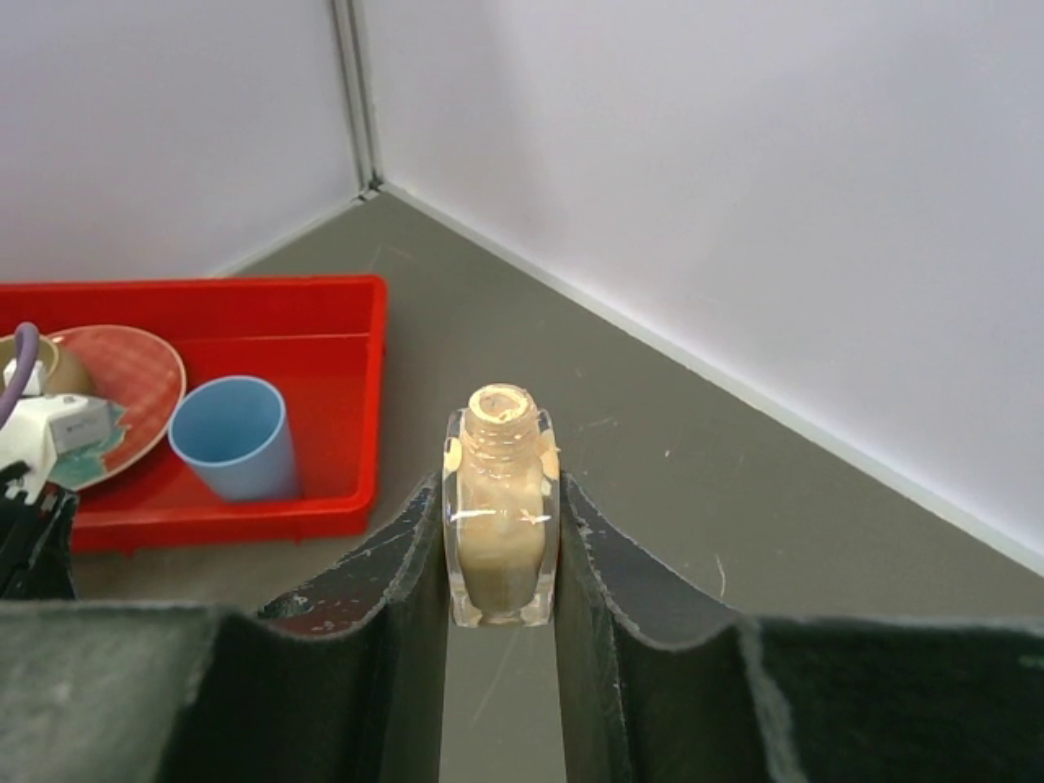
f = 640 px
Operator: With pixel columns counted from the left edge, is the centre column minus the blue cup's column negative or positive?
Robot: positive
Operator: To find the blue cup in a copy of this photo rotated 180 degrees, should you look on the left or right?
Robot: right
